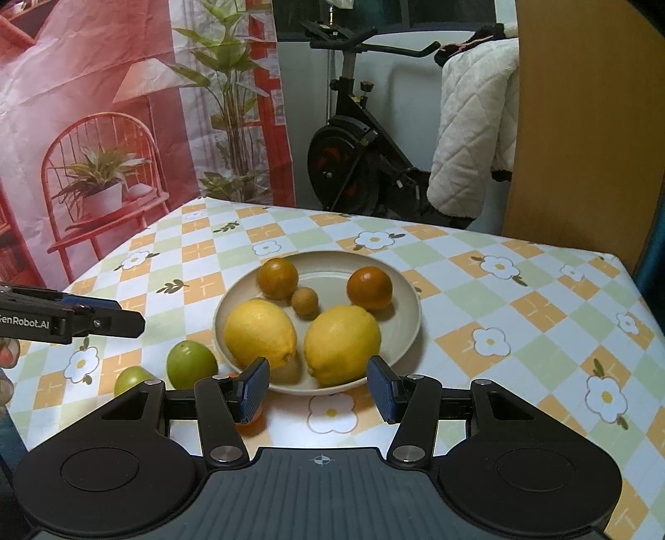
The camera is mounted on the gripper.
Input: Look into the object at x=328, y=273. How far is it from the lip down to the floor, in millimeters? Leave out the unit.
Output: 22
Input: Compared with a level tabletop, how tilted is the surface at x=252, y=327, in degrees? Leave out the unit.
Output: 29
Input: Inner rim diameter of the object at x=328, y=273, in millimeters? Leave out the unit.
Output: 189
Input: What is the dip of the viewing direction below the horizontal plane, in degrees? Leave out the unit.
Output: 34
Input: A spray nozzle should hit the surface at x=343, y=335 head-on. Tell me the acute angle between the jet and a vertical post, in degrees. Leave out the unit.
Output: 22
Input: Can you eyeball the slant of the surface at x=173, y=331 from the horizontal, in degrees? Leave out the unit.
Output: 0
